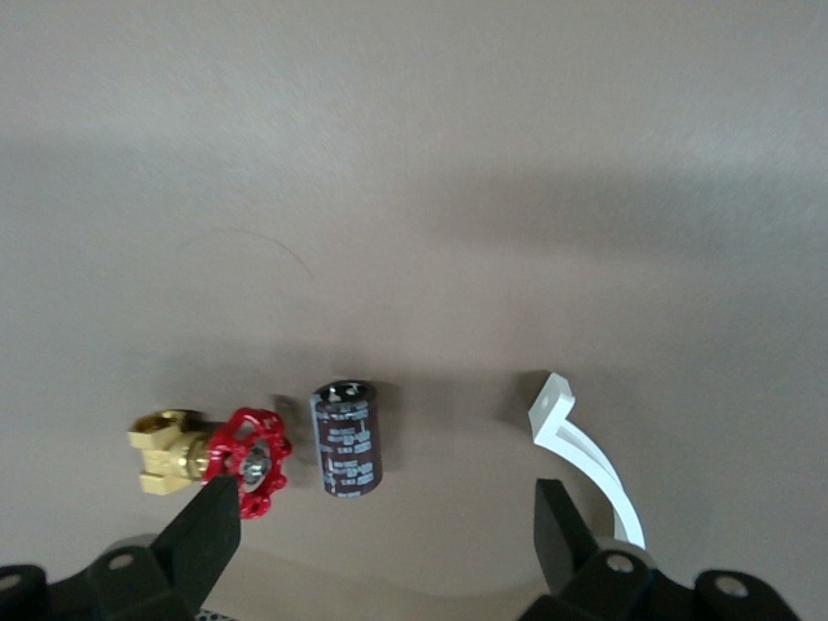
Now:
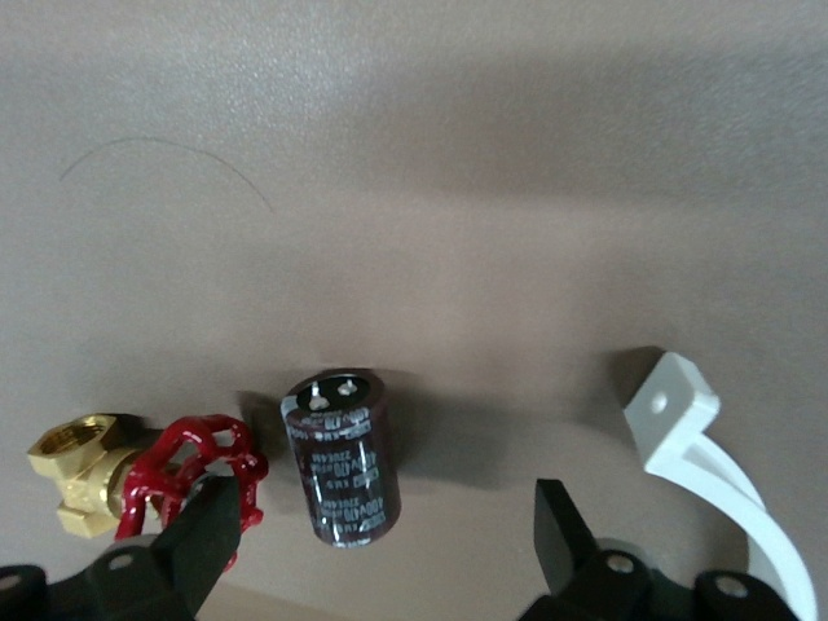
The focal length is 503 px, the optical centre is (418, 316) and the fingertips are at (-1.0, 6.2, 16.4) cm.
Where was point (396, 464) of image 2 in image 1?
[381, 444]
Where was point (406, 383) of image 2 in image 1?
[390, 391]
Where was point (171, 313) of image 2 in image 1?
[236, 340]
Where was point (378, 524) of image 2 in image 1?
[368, 481]
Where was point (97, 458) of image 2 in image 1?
[176, 437]
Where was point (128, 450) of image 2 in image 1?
[197, 433]
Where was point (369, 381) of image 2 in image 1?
[366, 387]
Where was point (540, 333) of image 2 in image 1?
[475, 359]
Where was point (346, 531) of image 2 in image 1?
[347, 484]
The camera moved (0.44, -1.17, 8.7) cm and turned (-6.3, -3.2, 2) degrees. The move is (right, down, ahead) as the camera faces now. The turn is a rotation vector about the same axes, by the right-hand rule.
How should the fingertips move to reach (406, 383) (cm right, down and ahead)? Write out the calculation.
Same point in image 1: (390, 391)
Lens distortion: small
With the camera's turn undone = (390, 391) rotated by (6.3, 3.2, -2) degrees = (420, 336)
Shift in y = 336 − 383 = -47 px
Pixels from centre = 336 − 316 = 20 px
Depth = (focal length × move down − pixels from centre × move ahead) / shift = (503 × (-1.17) − 20 × 8.7) / (-47) = (-588.51 − 174) / (-47) = -762.51 / (-47) = 16.2 cm
Right of the camera = (x − centre x) × depth / focal length = (406 − 418) × 16.2 / 503 = -0.4 cm
Down from the camera = (y − centre y) × depth / focal length = (383 − 316) × 16.2 / 503 = 2.2 cm
Offset = (right, down, depth) − fingertips = (-0.4, 2.2, 16.2) − (-1.0, 6.2, 16.4) = (0.6, -4.0, -0.2) cm
Would the fingertips close on that exact spot? no
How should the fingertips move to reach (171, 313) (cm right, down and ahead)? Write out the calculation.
Same point in image 1: (236, 340)
Lens distortion: small
With the camera's turn undone = (236, 340) rotated by (6.3, 3.2, -2) degrees = (267, 290)
Shift in x = 267 − 171 = 96 px
Pixels from centre = 267 − 418 = -151 px
Depth = (focal length × move right − pixels from centre × move ahead) / shift = (503 × 0.44 − (-151) × 8.7) / 96 = (221.32 − (-1313.7)) / 96 = 1535.02 / 96 = 16.0 cm
Right of the camera = (x − centre x) × depth / focal length = (171 − 418) × 16.0 / 503 = -7.9 cm
Down from the camera = (y − centre y) × depth / focal length = (313 − 316) × 16.0 / 503 = -0.1 cm
Offset = (right, down, depth) − fingertips = (-7.9, -0.1, 16.0) − (-1.0, 6.2, 16.4) = (-6.9, -6.3, -0.4) cm
Would the fingertips close on that exact spot? no
